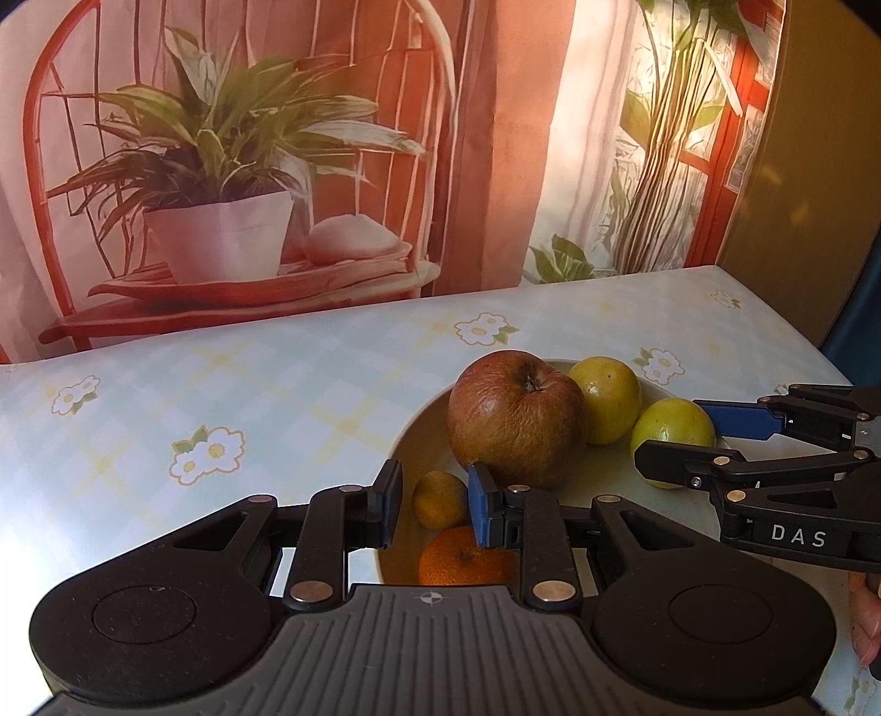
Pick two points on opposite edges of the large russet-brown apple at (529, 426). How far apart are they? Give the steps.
Actual span ≈ 6.4 cm
Edges: (452, 388), (582, 452)
Apparent span = √((582 - 452)² + (452 - 388)²) = 145 px
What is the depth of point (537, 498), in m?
0.098
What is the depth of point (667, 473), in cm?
15.7
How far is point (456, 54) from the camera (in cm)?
27.3
